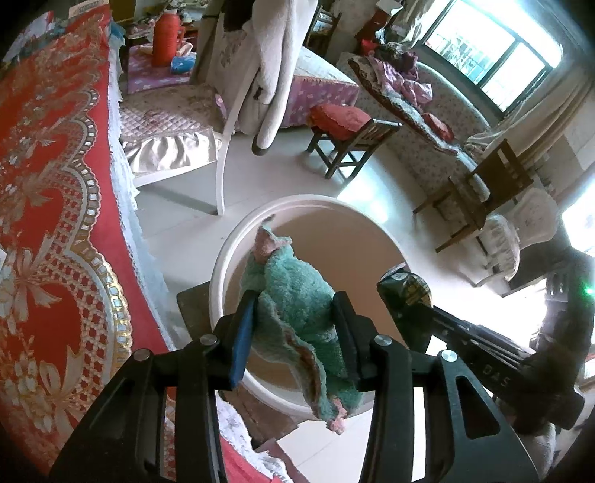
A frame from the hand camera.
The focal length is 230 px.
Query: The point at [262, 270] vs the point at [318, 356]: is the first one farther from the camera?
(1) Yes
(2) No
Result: (1) Yes
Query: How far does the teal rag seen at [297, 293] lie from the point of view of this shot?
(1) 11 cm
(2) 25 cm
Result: (1) 11 cm
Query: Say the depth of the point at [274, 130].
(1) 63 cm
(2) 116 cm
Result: (1) 63 cm
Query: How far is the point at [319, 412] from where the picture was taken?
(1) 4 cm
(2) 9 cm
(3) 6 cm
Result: (2) 9 cm
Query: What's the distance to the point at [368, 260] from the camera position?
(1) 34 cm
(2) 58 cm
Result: (1) 34 cm
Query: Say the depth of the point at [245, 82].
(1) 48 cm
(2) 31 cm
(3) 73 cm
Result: (1) 48 cm
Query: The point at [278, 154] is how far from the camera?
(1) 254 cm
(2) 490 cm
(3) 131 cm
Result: (3) 131 cm
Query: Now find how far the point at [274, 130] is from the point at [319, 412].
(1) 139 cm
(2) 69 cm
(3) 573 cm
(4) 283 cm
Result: (2) 69 cm
